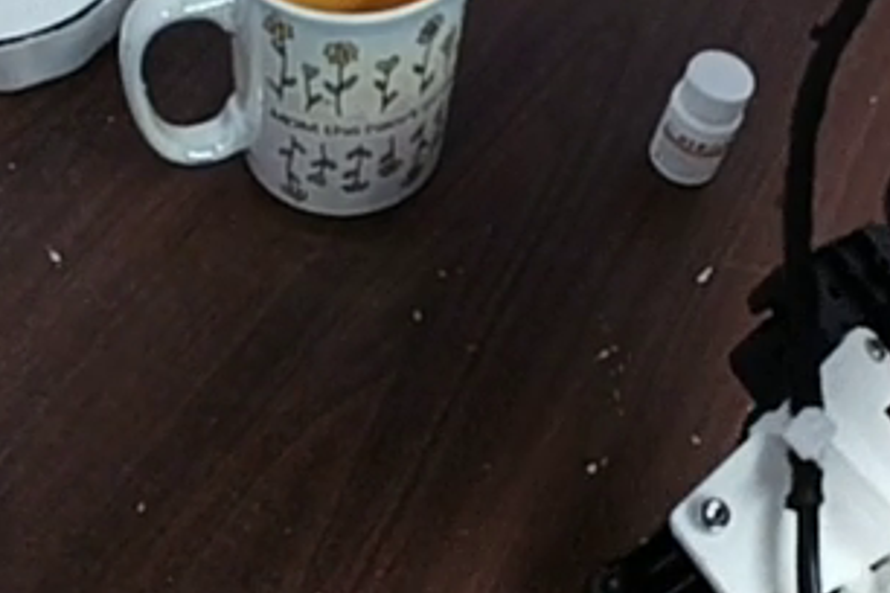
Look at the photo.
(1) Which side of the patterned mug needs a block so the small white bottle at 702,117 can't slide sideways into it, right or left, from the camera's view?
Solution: Right
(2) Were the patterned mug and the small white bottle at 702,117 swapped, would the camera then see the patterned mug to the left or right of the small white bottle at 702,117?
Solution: Right
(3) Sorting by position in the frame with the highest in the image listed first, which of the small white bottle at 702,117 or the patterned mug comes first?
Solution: The patterned mug
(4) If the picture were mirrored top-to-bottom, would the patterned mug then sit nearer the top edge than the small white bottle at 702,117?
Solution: No
